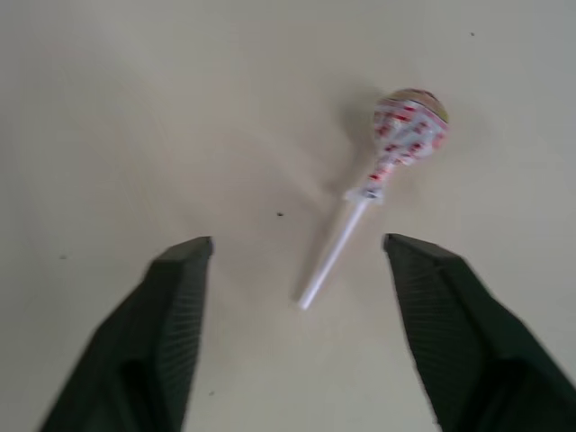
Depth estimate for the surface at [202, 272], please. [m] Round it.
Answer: About 0.09 m.
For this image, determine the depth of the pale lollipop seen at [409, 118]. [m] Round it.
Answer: Depth: 0.14 m.
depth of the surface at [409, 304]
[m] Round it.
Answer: The surface at [409, 304] sits about 0.09 m away.
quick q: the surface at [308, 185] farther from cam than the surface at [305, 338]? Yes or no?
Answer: Yes
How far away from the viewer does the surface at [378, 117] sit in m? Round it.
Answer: I'd estimate 0.14 m.
